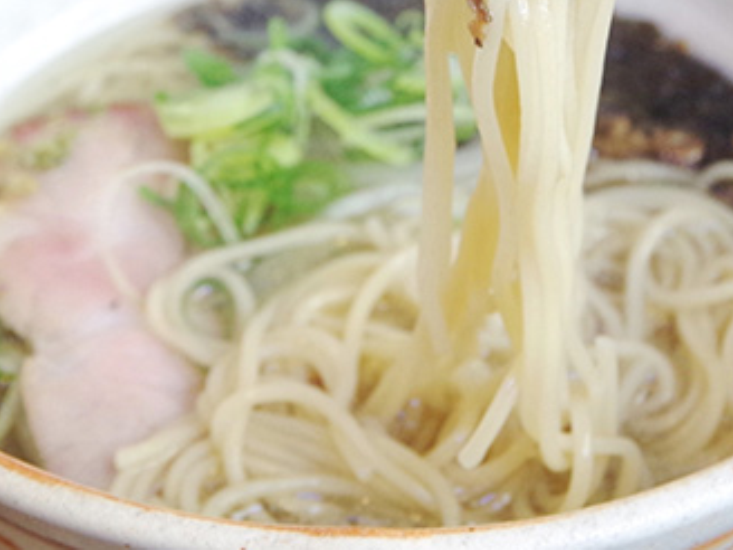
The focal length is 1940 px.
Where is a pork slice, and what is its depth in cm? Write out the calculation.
Pixel: (86, 285)
Opposite edges: (68, 115), (103, 486)
Span in pixels = √((103 - 68)² + (486 - 115)²) = 373 px
True span ≈ 6.0 cm
Depth = focal length × true span / span in pixels = 1940 × 6.0 / 373 = 31.2 cm
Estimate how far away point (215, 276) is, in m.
0.32
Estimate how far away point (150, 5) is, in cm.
36.7
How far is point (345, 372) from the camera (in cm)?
29.9
